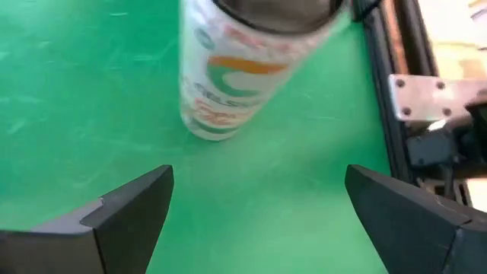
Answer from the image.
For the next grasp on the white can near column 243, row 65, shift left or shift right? Left.
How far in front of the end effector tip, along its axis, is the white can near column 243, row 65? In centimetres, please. 0.7 centimetres.
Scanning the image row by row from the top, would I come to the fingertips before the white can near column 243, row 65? No.
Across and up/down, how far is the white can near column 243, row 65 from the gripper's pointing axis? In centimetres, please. Left 1.0 centimetres and up 4.8 centimetres.
